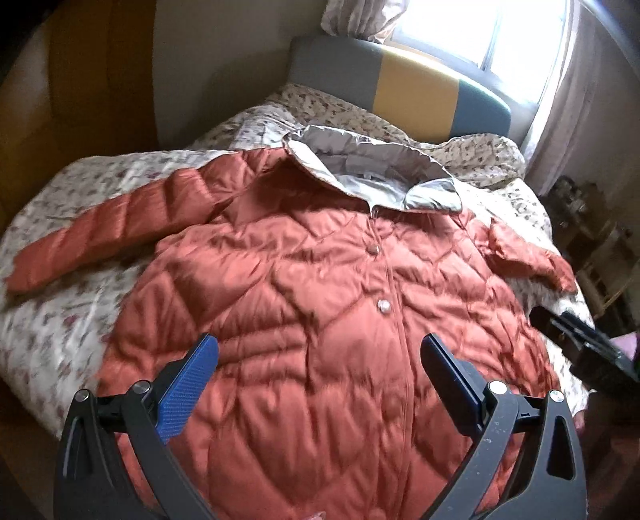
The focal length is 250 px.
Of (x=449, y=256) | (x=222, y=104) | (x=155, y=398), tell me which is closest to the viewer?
(x=155, y=398)

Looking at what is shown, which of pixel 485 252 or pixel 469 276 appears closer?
pixel 469 276

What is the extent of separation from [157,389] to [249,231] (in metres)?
0.215

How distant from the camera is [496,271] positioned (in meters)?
0.328

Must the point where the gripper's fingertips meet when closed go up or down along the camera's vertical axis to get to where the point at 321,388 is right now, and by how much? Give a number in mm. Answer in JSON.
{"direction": "down", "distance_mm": 51}

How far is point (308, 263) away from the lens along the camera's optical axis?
255 millimetres

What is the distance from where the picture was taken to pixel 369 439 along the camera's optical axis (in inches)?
5.62

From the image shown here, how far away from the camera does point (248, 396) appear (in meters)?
0.147

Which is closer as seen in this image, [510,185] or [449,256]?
[449,256]

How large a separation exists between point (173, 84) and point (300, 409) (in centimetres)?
175.7

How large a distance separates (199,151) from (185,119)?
120.3 centimetres

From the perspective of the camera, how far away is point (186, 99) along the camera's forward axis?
3.614ft

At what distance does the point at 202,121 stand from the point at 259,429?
165.7 centimetres

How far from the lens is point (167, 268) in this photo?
204 mm

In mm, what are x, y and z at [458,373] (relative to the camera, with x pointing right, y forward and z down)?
(53, 77, 41)

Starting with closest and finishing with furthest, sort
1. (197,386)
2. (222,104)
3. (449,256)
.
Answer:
1. (197,386)
2. (449,256)
3. (222,104)

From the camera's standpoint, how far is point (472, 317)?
0.827 ft

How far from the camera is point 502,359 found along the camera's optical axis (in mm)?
202

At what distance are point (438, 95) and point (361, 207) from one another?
3.002 ft

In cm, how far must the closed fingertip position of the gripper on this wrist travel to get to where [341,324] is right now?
7.0

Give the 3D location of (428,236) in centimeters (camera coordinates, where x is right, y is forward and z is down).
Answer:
(16.6, 34.9, -4.7)

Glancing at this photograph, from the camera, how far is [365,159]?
0.438m

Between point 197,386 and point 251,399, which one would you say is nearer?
point 197,386

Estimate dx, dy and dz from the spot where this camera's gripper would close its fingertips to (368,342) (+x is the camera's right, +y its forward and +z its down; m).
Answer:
(0.040, 0.059, 0.025)

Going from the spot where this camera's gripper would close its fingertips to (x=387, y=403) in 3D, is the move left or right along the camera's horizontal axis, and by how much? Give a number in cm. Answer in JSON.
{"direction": "right", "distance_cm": 5.2}

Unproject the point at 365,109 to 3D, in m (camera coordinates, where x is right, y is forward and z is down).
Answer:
(0.195, 0.866, -0.664)

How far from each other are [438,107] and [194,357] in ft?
3.950
